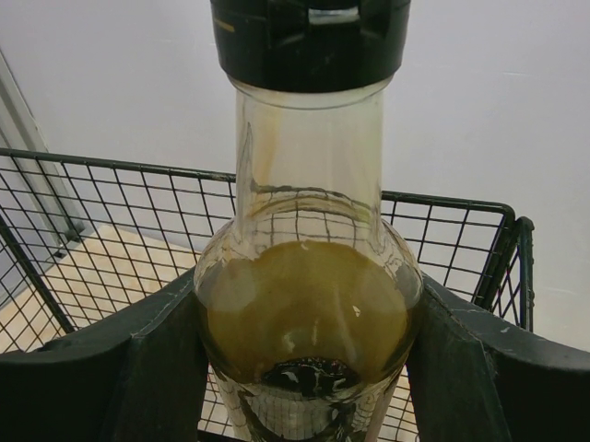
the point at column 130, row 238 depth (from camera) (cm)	49.7
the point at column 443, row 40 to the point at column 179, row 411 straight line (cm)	25.5
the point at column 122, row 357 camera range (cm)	7.2
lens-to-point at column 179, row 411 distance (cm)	10.1
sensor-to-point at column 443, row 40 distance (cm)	25.1
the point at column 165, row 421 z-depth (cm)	9.2
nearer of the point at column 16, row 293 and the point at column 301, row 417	point at column 301, row 417
